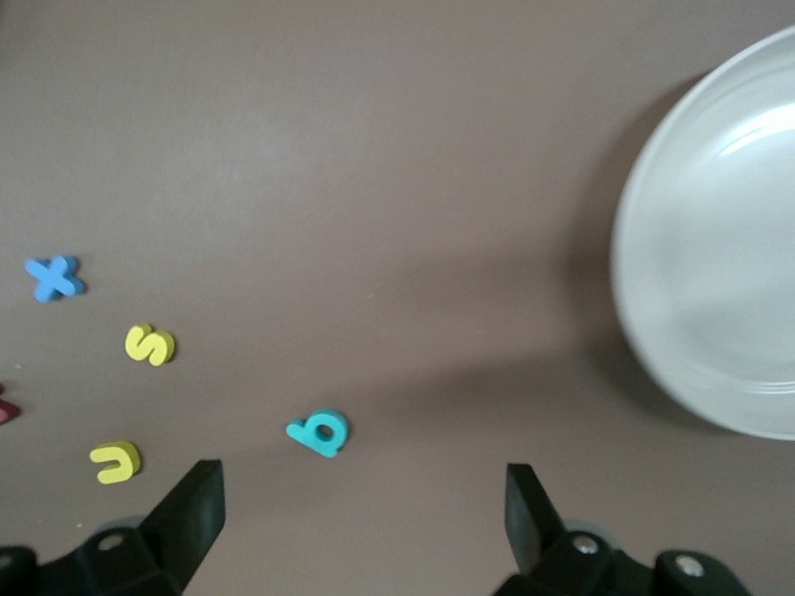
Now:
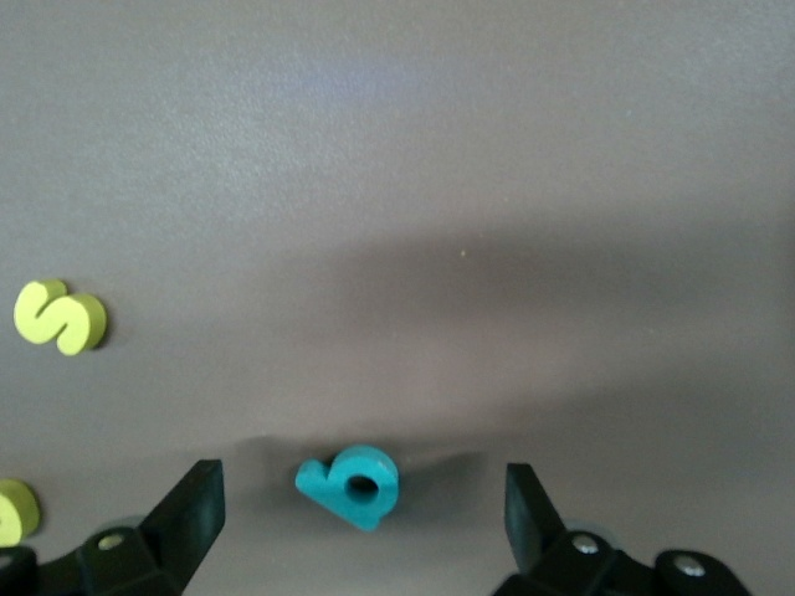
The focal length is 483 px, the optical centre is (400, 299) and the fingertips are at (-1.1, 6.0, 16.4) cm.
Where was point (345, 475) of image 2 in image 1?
[314, 425]
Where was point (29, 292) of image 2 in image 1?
[133, 332]
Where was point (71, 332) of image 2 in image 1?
[156, 353]
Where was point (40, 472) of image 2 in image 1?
[139, 435]
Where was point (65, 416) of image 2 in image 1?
[153, 401]
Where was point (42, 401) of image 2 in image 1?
[140, 393]
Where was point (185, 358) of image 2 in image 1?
[220, 364]
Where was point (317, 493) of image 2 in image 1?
[298, 436]
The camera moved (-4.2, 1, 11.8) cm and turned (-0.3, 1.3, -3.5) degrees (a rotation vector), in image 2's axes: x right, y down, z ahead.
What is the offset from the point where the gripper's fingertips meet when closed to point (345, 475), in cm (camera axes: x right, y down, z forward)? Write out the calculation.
In image 1: (314, 425)
Lens distortion: small
With the camera's turn undone = (314, 425) rotated by (0.3, -1.3, 3.5) degrees = (295, 417)
Parallax in y = 417 - 475 = -58 px
Pixels from centre = 417 - 299 = 118 px
Depth = (focal length · move down - pixels from centre · move ahead) / parallax = (483 · 1 - 118 · 11.8) / (-58) = (483 - 1392.4) / (-58) = -909.4 / (-58) = 15.7 cm
Right of the camera = (x - centre x) · depth / focal length = (345 - 400) · 15.7 / 483 = -1.8 cm
Down from the camera = (y - centre y) · depth / focal length = (475 - 299) · 15.7 / 483 = 5.7 cm
Offset = (right, down, depth) - fingertips = (-1.8, 5.7, 15.7) - (-1.1, 6.0, 16.4) = (-0.7, -0.3, -0.7) cm
Would closing now pinch that exact spot? yes
